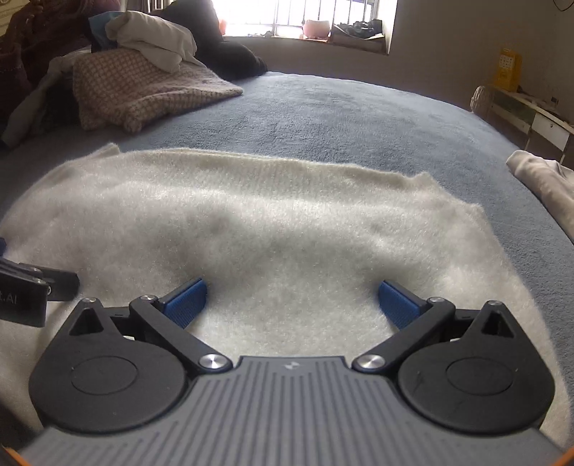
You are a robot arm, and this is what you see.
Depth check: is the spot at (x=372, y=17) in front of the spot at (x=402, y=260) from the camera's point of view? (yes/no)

no

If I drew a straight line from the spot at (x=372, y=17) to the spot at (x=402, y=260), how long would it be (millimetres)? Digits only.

2433

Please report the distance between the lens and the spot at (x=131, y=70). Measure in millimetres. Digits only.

395

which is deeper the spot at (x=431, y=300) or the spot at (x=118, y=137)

spot at (x=118, y=137)

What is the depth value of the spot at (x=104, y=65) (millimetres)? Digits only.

341

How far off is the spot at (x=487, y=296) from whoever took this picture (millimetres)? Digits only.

133

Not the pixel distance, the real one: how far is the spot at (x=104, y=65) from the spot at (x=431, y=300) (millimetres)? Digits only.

565

